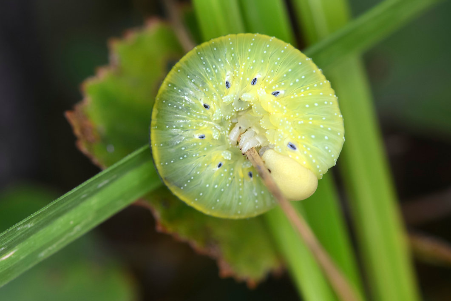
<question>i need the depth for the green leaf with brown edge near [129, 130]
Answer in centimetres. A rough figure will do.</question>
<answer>The depth is 5 cm.</answer>
